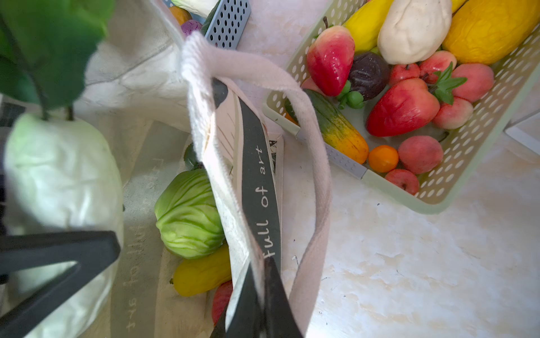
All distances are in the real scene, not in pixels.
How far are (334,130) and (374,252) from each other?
150 mm

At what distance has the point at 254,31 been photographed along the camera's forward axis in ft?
1.279

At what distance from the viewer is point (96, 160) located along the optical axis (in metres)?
0.089

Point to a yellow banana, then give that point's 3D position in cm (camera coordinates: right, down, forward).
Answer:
(201, 275), at (-7.5, 13.2, 23.3)

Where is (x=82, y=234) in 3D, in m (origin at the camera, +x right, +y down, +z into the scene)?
(-0.078, 0.030, 0.082)

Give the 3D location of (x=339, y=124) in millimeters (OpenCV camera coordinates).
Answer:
(98, -42, 239)

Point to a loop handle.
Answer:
(315, 146)

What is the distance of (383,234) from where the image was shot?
0.236m

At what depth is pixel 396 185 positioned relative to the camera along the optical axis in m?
0.214

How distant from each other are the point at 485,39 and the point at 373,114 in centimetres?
12.0

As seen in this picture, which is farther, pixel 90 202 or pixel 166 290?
pixel 166 290

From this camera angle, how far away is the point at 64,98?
76 mm

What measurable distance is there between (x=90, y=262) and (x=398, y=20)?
12.46 inches

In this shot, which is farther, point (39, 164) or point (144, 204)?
point (144, 204)

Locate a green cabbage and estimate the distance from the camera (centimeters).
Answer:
[188,216], 19.9 centimeters

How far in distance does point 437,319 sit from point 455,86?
0.774ft

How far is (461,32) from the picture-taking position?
8.33 inches

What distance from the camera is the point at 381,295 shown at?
22.2cm

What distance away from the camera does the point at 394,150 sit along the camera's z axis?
228mm

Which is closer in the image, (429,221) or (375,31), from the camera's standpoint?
(429,221)
